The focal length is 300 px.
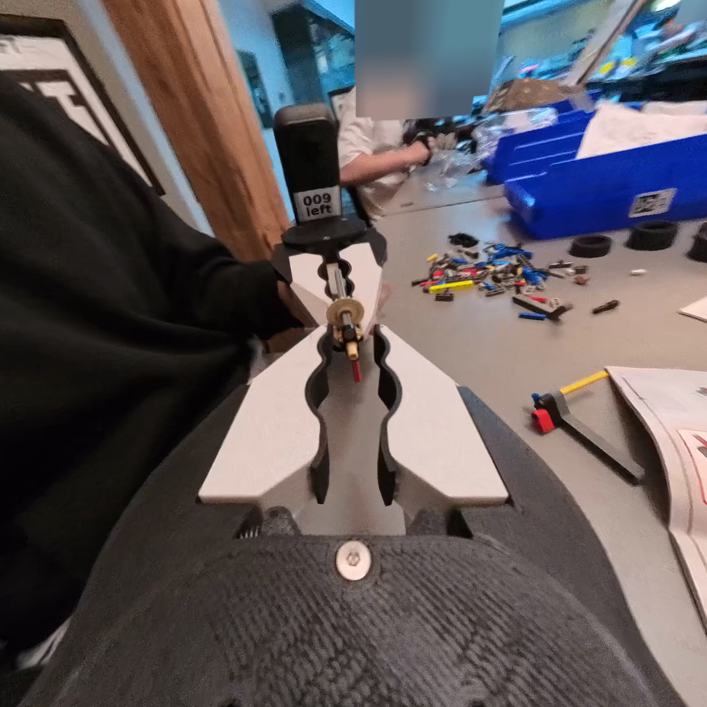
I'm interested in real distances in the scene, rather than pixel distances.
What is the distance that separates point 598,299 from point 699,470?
21.4cm

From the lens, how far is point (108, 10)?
609 millimetres

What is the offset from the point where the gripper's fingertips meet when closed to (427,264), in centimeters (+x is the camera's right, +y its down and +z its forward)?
(11.8, -12.7, 32.0)

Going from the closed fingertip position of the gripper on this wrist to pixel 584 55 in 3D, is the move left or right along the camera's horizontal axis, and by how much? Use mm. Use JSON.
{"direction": "right", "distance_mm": 787}

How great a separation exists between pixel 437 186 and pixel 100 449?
0.982 m

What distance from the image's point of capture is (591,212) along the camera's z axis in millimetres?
414

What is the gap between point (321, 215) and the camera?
0.887ft

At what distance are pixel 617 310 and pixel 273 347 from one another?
80.8 centimetres

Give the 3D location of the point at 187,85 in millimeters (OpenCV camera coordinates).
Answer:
(-366, -591, 654)

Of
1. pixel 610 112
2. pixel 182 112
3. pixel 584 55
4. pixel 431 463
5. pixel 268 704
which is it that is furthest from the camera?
pixel 584 55

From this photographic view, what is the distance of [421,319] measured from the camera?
352 millimetres

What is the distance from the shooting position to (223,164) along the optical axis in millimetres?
743

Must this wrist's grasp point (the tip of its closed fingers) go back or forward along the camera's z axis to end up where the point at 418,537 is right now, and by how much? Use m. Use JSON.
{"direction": "back", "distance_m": 0.100}

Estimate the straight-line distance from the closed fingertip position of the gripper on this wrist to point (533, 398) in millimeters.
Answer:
154

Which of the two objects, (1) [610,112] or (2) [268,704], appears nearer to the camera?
(2) [268,704]

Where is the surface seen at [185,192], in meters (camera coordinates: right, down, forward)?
(-1.681, -1.614, 2.972)

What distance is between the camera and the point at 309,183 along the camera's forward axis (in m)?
0.241

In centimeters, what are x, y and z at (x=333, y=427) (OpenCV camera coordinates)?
(-1.7, 6.3, 25.3)

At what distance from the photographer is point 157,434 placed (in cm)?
26.2

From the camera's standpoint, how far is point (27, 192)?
21.6cm

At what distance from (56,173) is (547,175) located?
528 millimetres

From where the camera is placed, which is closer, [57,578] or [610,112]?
[57,578]

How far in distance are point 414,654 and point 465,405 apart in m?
0.058

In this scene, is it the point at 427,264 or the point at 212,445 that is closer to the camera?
the point at 212,445

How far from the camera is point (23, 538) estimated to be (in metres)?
0.195

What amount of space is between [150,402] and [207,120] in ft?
2.421

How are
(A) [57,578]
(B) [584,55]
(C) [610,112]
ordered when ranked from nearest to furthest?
1. (A) [57,578]
2. (C) [610,112]
3. (B) [584,55]
